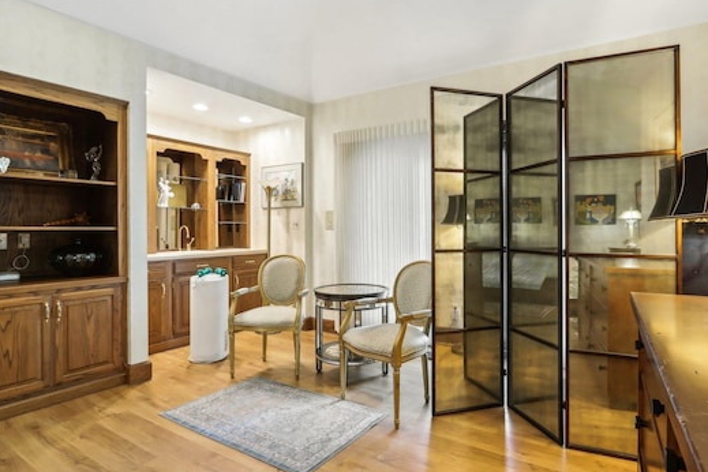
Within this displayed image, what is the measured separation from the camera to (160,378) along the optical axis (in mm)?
3424

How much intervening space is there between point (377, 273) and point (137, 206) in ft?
7.52

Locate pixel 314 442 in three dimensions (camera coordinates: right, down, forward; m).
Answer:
(-0.22, 1.19, 2.32)

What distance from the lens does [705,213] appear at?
1.46 m

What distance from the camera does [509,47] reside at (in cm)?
316

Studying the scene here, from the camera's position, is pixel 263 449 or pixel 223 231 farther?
pixel 223 231

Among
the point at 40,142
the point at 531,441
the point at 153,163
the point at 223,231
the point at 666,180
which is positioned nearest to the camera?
the point at 666,180

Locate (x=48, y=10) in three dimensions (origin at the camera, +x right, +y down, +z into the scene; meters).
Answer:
(-2.07, -1.54, 2.84)

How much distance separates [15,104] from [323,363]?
320 centimetres

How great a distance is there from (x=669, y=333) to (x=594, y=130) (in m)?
1.55

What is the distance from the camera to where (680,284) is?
1922 mm

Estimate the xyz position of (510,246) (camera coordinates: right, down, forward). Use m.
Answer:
(1.08, 0.07, 2.61)

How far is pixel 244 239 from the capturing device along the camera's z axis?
5396mm

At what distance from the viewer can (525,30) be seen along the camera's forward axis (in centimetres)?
299

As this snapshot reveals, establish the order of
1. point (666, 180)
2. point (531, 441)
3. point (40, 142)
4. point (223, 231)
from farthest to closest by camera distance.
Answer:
point (223, 231) > point (40, 142) > point (531, 441) > point (666, 180)

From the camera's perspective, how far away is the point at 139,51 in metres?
3.31

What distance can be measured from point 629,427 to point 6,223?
14.6 feet

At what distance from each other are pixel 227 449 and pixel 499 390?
5.93 ft

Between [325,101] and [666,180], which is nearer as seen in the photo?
[666,180]

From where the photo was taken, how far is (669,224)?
199 centimetres

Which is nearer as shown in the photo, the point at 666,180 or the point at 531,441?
the point at 666,180

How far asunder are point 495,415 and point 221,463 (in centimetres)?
171

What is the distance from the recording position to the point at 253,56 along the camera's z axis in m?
3.79
